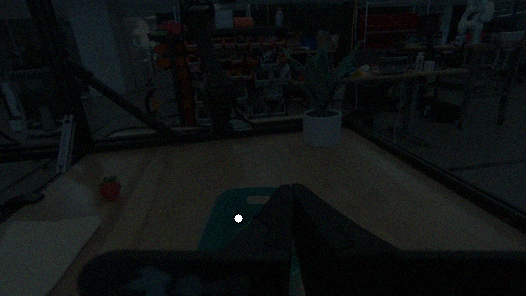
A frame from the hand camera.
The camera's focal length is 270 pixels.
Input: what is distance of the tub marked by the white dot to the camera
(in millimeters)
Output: 364 mm
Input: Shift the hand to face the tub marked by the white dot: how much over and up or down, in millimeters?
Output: left: 47 mm and down: 161 mm
